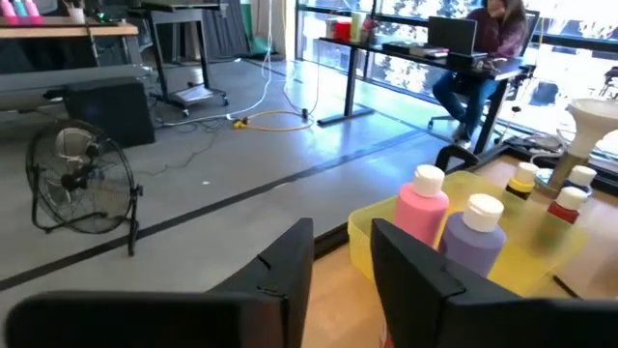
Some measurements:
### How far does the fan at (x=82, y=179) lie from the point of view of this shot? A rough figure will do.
142 cm.

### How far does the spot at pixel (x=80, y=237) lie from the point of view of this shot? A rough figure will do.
157 cm.

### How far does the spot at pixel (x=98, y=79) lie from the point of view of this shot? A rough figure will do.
222 cm.

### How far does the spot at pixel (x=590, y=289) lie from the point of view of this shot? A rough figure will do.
40 cm.

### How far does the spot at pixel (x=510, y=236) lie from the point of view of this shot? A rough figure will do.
47 cm.

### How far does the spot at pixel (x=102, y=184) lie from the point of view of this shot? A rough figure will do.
144 cm.

